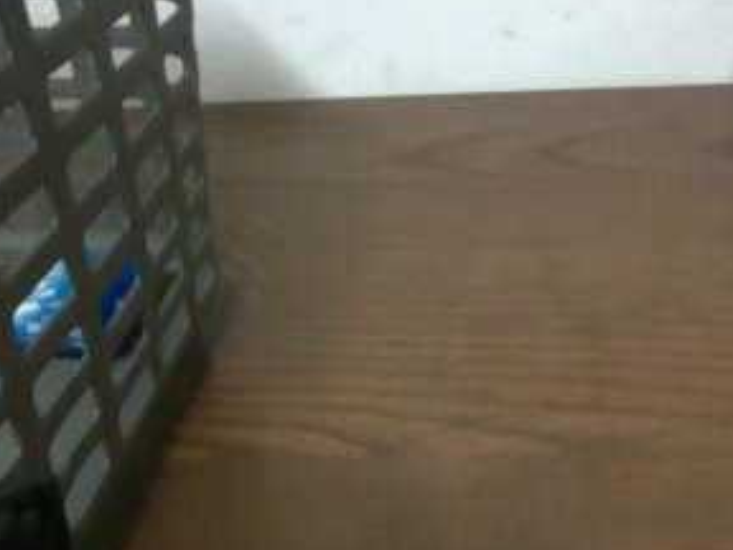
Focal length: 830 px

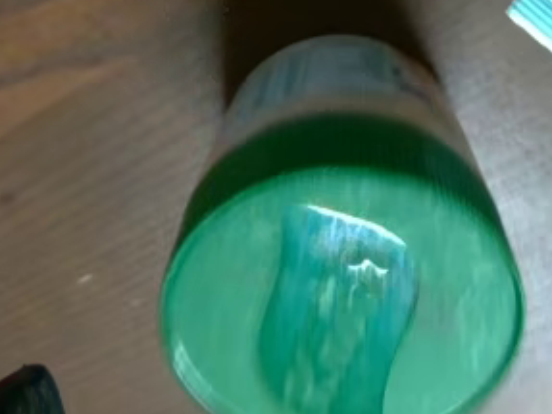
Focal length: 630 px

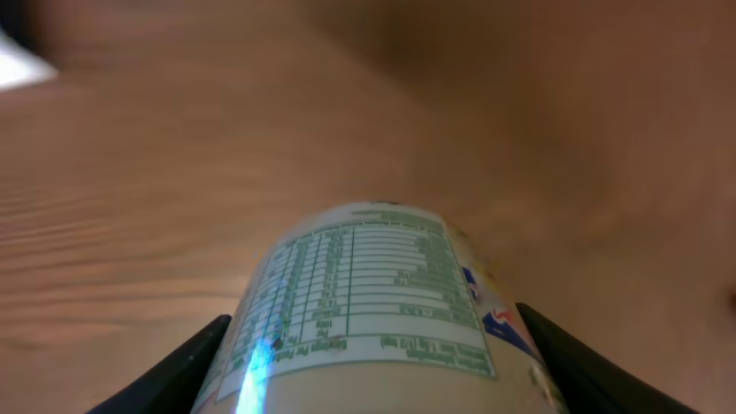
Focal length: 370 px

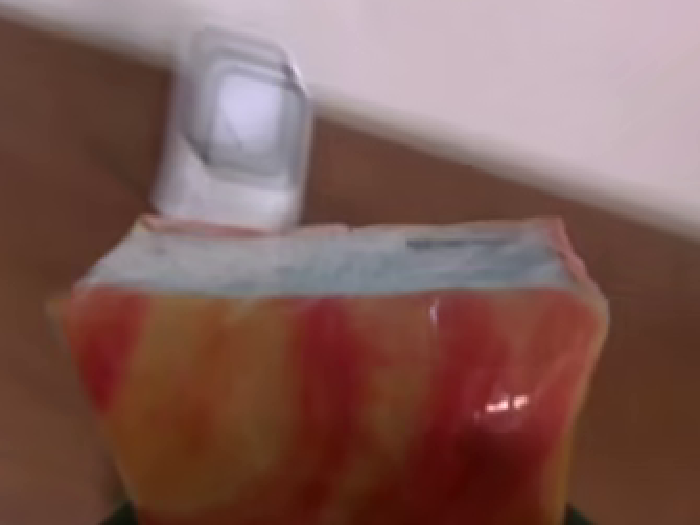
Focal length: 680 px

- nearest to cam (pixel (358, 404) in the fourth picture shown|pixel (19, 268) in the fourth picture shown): Pixel (358, 404) in the fourth picture shown
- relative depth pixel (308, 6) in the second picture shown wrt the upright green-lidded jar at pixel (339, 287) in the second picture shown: 2.3 inches
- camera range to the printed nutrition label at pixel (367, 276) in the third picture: 2.7 inches
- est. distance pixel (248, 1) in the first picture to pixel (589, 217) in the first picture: 11.6 inches
